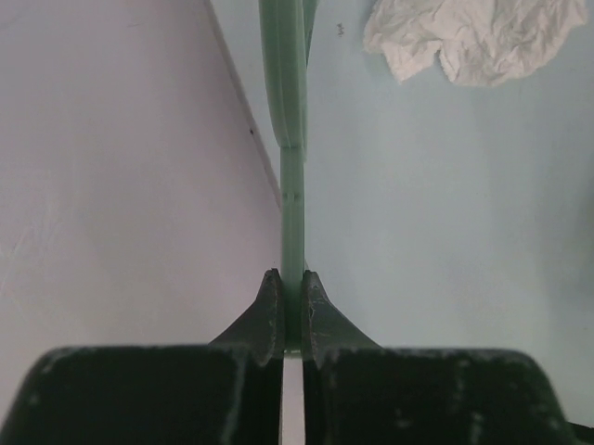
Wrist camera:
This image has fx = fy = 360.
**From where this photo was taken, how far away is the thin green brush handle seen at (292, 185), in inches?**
About 4.8 inches

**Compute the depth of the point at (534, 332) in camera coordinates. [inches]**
About 10.2 inches

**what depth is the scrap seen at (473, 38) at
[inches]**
About 8.0 inches

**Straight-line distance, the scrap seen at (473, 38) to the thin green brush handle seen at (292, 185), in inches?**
About 6.2 inches

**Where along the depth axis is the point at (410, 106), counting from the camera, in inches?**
About 9.4 inches

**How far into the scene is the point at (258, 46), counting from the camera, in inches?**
About 11.2 inches

